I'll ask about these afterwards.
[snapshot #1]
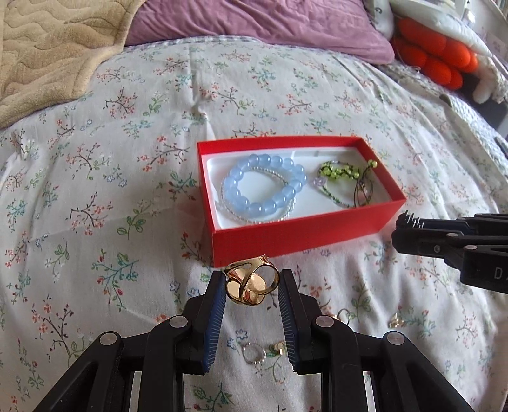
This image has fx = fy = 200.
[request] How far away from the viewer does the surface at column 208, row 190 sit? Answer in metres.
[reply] 0.181
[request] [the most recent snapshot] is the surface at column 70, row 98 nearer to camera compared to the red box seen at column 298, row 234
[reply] No.
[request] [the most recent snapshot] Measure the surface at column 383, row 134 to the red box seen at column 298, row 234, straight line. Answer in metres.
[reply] 0.281
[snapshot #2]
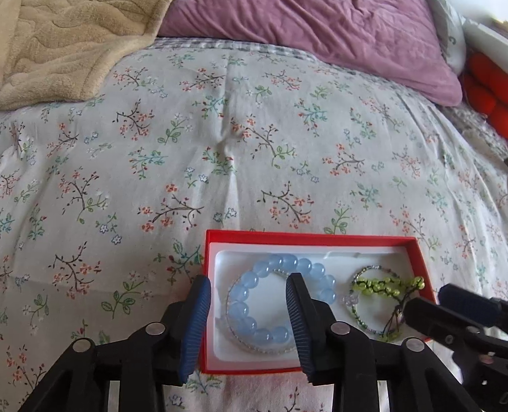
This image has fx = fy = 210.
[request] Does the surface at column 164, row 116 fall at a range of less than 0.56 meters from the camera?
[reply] Yes.
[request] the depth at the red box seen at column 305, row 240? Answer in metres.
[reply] 0.176
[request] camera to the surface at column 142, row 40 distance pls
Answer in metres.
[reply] 0.367
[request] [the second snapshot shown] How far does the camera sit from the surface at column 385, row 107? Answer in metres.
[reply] 0.351
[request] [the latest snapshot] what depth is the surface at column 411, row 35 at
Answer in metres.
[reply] 0.429
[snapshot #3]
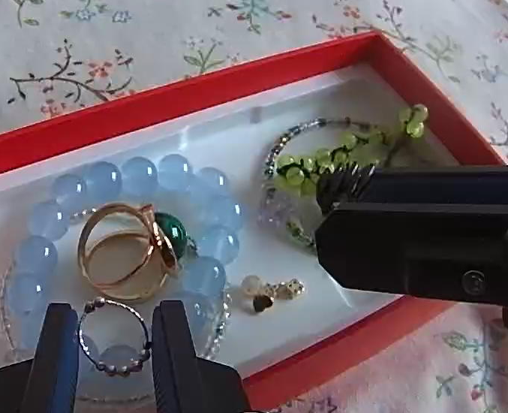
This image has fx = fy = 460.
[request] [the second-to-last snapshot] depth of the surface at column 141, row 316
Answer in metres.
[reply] 0.164
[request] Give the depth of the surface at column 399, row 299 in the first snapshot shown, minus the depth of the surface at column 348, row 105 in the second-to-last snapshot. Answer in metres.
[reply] -0.147
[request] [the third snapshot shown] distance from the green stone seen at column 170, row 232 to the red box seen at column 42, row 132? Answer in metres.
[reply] 0.049
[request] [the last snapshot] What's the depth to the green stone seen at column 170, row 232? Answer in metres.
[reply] 0.147
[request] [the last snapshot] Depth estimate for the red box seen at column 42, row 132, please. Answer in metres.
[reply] 0.150
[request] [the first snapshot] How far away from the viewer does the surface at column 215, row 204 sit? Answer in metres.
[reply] 0.179
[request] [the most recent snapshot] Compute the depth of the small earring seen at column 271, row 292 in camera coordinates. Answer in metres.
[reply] 0.157
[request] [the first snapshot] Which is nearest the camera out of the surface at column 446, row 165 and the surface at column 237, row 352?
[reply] surface at column 237, row 352
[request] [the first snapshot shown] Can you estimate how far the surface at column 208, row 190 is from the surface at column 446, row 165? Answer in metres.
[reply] 0.427
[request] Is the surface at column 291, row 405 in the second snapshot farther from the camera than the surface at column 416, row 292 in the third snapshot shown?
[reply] Yes.
